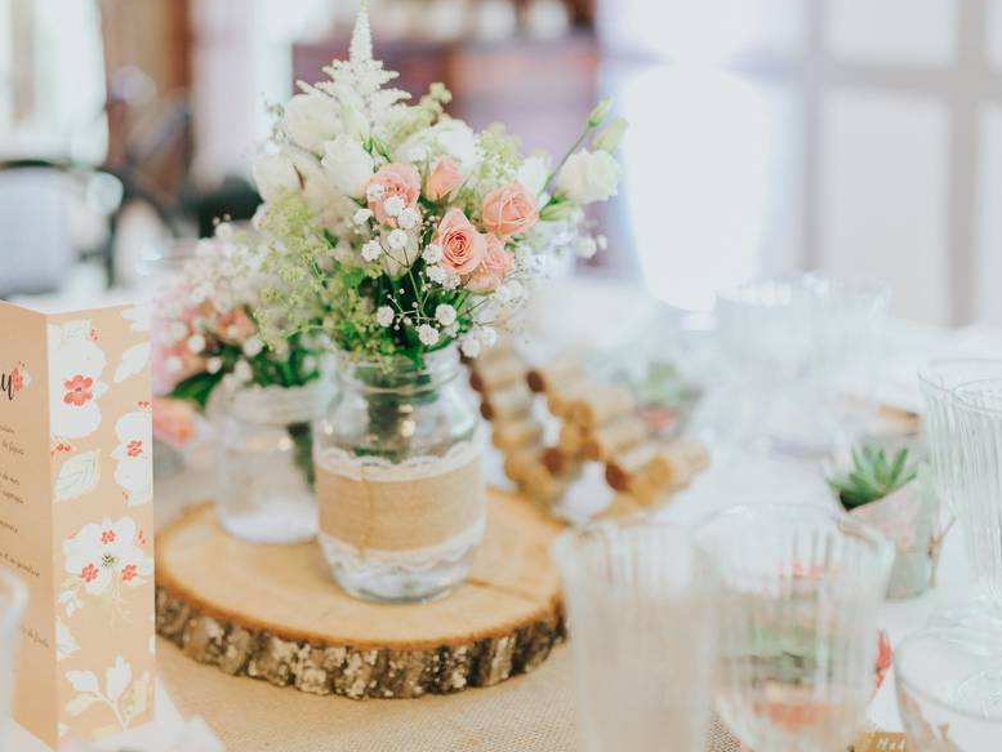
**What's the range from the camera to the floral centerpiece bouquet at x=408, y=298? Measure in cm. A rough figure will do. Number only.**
97

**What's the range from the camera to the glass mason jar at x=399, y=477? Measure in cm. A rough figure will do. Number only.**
99

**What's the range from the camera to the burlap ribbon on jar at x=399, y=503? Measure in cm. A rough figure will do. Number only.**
99

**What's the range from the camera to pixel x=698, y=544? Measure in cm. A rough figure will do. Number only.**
78

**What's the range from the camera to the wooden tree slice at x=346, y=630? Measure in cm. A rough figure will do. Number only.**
97

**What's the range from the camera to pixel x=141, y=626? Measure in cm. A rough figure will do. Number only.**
90

